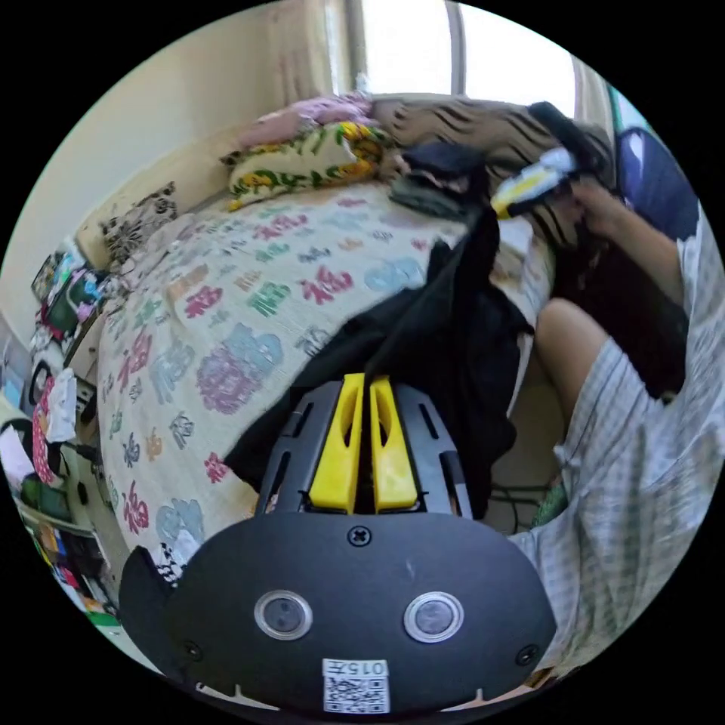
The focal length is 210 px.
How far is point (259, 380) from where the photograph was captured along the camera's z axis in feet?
1.24

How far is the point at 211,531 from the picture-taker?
0.805ft

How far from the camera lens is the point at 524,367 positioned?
377 mm

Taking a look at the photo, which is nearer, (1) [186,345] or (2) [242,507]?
(2) [242,507]

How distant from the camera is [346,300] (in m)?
0.46

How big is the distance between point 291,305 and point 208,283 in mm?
387

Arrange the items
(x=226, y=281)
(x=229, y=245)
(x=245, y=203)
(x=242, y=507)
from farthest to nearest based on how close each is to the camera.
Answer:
(x=245, y=203)
(x=229, y=245)
(x=226, y=281)
(x=242, y=507)

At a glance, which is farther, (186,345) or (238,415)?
(186,345)

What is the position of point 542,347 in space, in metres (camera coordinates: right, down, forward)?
(0.444, -0.054, 0.415)

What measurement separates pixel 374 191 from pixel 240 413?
1.15 m

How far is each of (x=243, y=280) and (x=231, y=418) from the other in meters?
0.41

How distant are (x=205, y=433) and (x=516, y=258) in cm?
85.4

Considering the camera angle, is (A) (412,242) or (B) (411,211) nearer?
(A) (412,242)

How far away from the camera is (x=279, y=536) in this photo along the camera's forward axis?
0.04 m

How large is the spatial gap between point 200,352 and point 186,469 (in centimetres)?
27.1

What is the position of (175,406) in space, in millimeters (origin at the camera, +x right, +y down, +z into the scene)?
(-423, 83, 356)

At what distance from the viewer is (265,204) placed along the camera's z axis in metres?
0.89

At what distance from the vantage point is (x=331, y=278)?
497mm

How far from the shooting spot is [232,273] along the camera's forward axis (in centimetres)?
55.8

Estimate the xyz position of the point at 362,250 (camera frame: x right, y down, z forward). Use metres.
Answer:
(-0.007, -0.342, 0.553)

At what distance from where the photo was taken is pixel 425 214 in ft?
2.26

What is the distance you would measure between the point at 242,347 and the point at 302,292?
0.626ft

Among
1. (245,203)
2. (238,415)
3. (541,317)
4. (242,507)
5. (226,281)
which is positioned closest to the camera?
(242,507)
